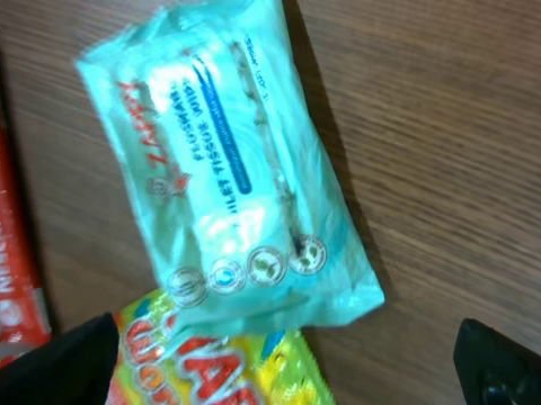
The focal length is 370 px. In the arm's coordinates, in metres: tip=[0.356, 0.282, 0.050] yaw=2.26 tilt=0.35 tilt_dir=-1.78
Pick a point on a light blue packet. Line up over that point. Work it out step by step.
Light blue packet: at (263, 270)
Where the gripper would land: (310, 282)
Error right in the image ≈ -0.017 m
Error up in the image ≈ 0.005 m
Image right, in the arm's axes = (cos(yaw), sin(yaw)) = (cos(2.26), sin(2.26)) = (-0.636, 0.772)
Image up, in the arm's axes = (-sin(yaw), cos(yaw)) = (-0.772, -0.636)
Move = error right * image right + error up * image up = -0.017 * (-0.636, 0.772) + 0.005 * (-0.772, -0.636) = (0.007, -0.016) m
Goal = tip + move = (0.356, 0.282) + (0.007, -0.016) = (0.363, 0.266) m
Distance to move = sqrt(0.007^2 + (-0.016)^2) = 0.017 m
Lined up already (within 0.02 m)? 0.017 < 0.02, so yes
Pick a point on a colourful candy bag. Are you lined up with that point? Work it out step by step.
Colourful candy bag: at (246, 370)
Where the gripper would land: (310, 282)
Error right in the image ≈ -0.028 m
Error up in the image ≈ -0.045 m
Image right, in the arm's axes = (cos(yaw), sin(yaw)) = (cos(2.26), sin(2.26)) = (-0.636, 0.772)
Image up, in the arm's axes = (-sin(yaw), cos(yaw)) = (-0.772, -0.636)
Move = error right * image right + error up * image up = -0.028 * (-0.636, 0.772) + (-0.045) * (-0.772, -0.636) = (0.053, 0.007) m
Goal = tip + move = (0.356, 0.282) + (0.053, 0.007) = (0.409, 0.289) m
Distance to move = sqrt(0.053^2 + 0.007^2) = 0.053 m
Lined up (within 0.02 m)? 0.053 >= 0.02, so no
